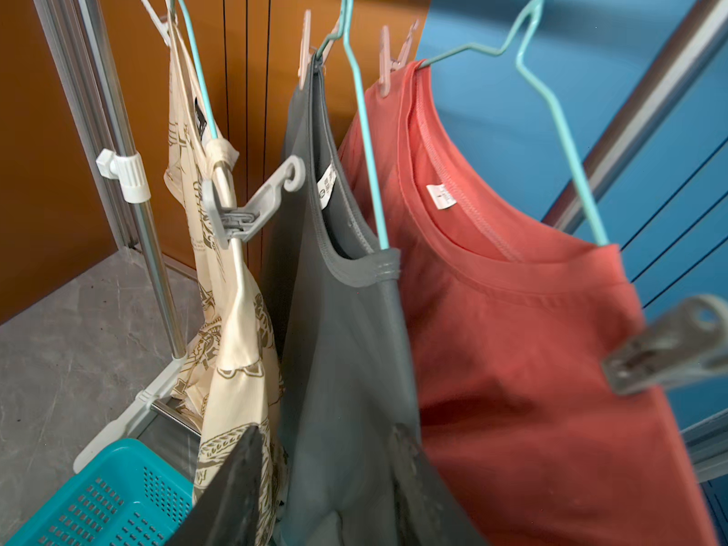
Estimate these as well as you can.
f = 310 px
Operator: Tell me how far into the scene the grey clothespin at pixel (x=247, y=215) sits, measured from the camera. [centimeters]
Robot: 14.4
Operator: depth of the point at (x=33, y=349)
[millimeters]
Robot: 507
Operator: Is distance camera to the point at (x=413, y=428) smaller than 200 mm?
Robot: yes
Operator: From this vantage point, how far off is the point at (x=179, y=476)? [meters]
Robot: 0.360
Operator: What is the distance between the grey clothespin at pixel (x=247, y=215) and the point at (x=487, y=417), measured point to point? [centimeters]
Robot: 16.8
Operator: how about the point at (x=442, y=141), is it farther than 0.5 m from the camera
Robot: no
